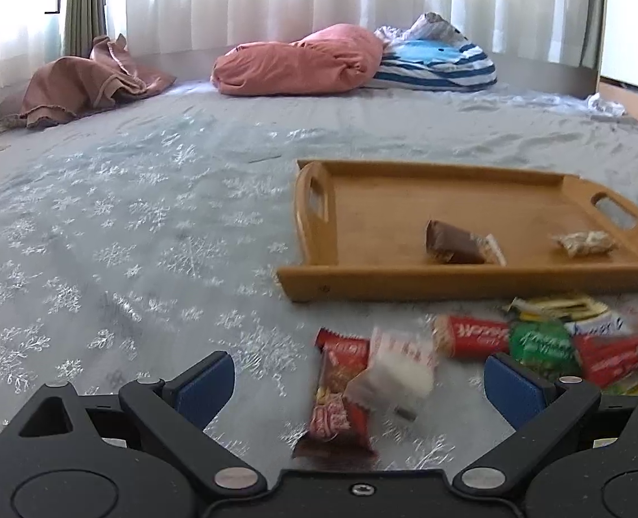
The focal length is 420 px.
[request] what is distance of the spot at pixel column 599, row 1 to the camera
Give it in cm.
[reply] 132.4 cm.
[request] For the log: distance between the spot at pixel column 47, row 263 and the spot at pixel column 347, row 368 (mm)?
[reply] 297 mm.
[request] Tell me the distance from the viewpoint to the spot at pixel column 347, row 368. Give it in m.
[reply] 0.211 m.
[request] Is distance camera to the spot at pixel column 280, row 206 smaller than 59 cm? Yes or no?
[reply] Yes.
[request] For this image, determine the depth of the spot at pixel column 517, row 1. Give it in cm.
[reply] 144.6 cm.
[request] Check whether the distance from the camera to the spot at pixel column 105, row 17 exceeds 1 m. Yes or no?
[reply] Yes.
